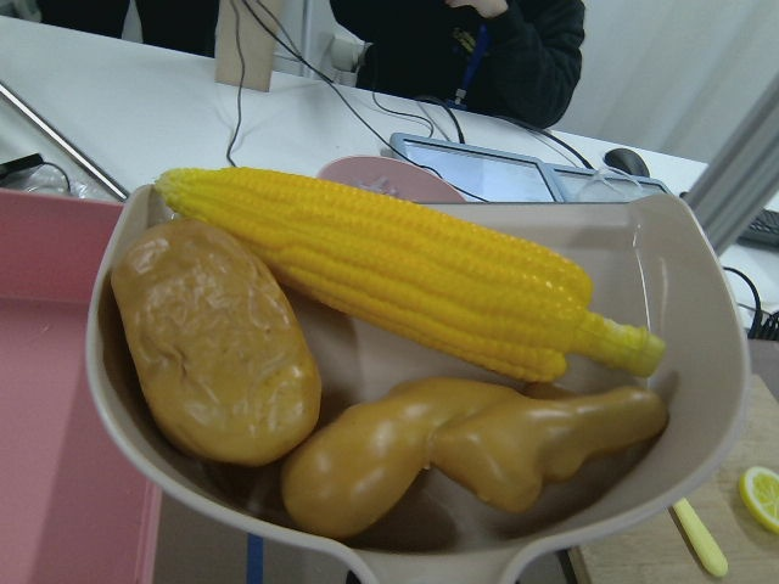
Estimate the distance between the camera and the corn. Tell me briefly.
That's 7.1in.
How wide is the corn, so I know how far to open the claw? Tell me briefly.
roughly 1.7in
What size is the corn along its longest edge? Tell me briefly.
It comes to about 7.5in.
